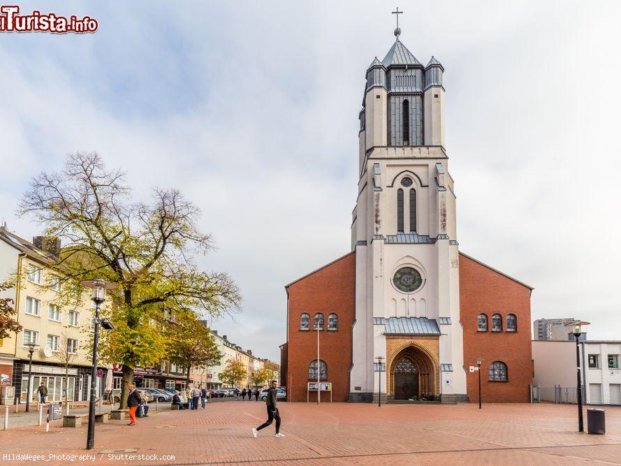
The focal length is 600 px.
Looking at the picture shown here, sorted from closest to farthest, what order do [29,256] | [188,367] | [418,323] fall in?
[29,256], [418,323], [188,367]

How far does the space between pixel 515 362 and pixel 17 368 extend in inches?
1478

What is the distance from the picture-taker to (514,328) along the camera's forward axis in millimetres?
49815

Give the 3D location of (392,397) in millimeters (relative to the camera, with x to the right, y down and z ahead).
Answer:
(6541, 13138, 48076)

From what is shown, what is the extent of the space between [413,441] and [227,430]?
673 centimetres

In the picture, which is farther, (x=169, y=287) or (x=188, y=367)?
(x=188, y=367)

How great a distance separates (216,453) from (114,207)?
51.9ft

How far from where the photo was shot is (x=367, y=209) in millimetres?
53560

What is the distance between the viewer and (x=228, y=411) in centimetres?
3395

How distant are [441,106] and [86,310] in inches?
1428

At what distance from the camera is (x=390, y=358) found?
4754cm

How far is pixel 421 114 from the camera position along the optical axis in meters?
54.5

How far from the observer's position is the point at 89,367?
2082 inches

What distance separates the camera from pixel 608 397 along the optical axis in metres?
47.1

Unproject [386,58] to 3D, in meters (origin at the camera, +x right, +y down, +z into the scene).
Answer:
(7.34, -16.84, 57.93)

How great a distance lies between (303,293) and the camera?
51122 mm

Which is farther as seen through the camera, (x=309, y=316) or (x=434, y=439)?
(x=309, y=316)

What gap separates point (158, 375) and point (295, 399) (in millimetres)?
30440

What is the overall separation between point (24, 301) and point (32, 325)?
7.22 feet

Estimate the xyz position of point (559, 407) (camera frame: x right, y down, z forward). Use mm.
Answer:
(16663, 11701, 40375)

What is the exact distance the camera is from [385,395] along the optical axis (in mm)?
46692

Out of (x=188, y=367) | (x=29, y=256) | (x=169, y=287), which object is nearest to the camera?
(x=169, y=287)

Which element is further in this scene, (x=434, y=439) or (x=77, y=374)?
(x=77, y=374)
